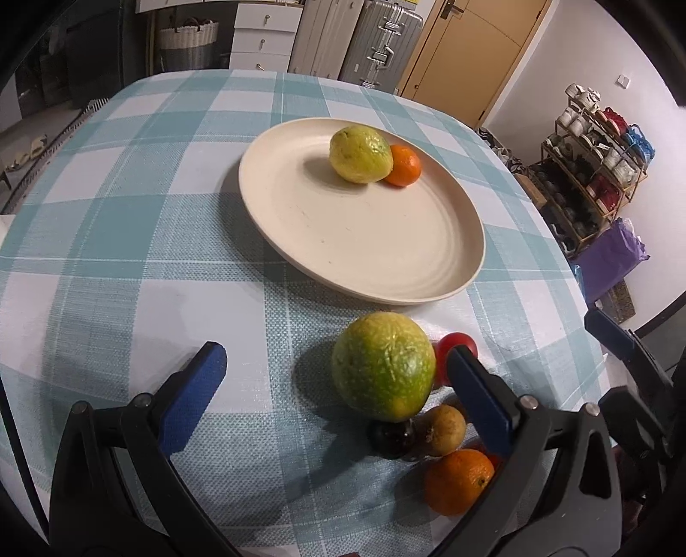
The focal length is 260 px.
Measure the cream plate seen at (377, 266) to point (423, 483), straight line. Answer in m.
Around 0.142 meters
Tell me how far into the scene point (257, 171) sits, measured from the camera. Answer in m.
Around 0.174 meters
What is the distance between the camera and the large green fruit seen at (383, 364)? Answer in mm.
Around 97 millimeters
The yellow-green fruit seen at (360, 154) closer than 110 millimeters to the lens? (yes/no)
No
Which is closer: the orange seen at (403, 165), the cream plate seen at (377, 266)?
The cream plate
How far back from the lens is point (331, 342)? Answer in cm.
Around 14.1 centimeters
